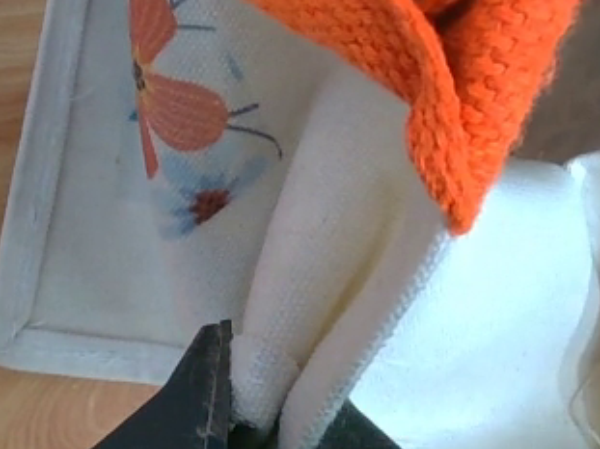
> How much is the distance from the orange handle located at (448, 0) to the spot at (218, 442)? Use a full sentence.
Going straight from the orange handle located at (448, 0) to the spot at (218, 442) covers 5.5 centimeters.
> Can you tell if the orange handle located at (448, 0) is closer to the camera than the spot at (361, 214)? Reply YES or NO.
YES
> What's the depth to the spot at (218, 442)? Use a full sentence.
The camera sees the spot at (218, 442) at a depth of 8.9 centimeters.
